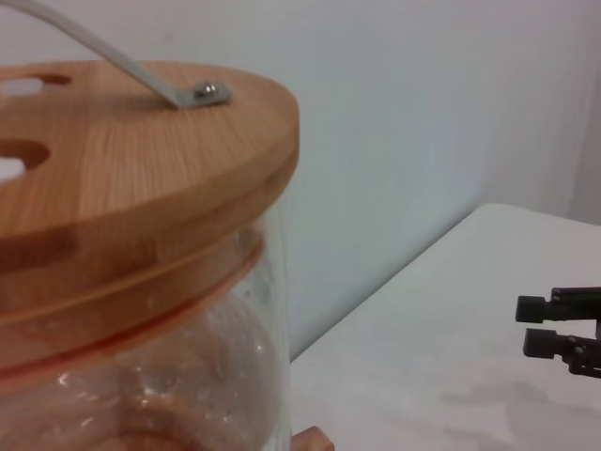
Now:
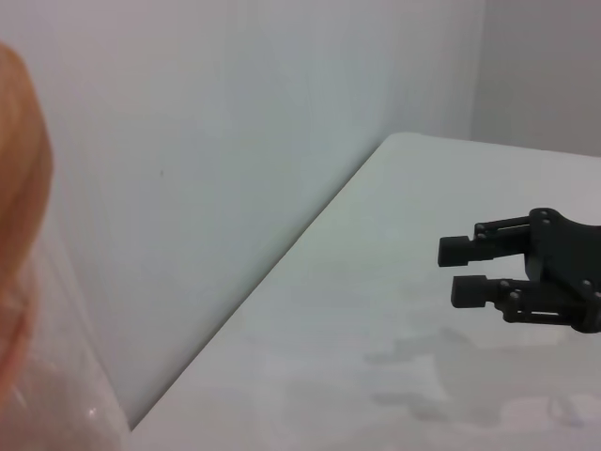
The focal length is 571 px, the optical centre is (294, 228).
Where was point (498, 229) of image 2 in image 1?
[573, 295]
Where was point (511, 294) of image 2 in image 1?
[576, 348]
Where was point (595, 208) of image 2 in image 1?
out of view
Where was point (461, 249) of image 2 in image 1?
[537, 308]
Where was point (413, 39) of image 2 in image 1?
[516, 120]
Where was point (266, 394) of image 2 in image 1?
[345, 412]
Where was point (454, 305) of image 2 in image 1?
[526, 355]
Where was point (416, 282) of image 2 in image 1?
[494, 339]
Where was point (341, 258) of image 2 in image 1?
[425, 308]
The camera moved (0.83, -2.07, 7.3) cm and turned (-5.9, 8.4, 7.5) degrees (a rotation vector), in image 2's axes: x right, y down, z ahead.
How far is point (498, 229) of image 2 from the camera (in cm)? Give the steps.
Same point in image 1: (573, 295)
Lens distortion: small
Corrected for the turn = (573, 295) rotated by (5.9, -8.4, -7.5) degrees = (477, 204)
Parallax in y = 204 - 229 = -25 px
Pixels from centre = 204 - 228 = -24 px
Depth = (focal length * move down - pixels from centre * move ahead) / parallax = (571 * (-2.07) - (-24) * 7.3) / (-25) = (-1181.97 - (-175.2)) / (-25) = -1006.77 / (-25) = 40.3 cm
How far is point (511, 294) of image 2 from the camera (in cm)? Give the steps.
Same point in image 1: (576, 348)
Lens distortion: small
Corrected for the turn = (576, 348) rotated by (5.9, -8.4, -7.5) degrees = (484, 253)
Parallax in y = 253 - 294 = -41 px
Pixels from centre = 253 - 228 = 25 px
Depth = (focal length * move down - pixels from centre * move ahead) / parallax = (571 * (-2.07) - 25 * 7.3) / (-41) = (-1181.97 - 182.5) / (-41) = -1364.47 / (-41) = 33.3 cm
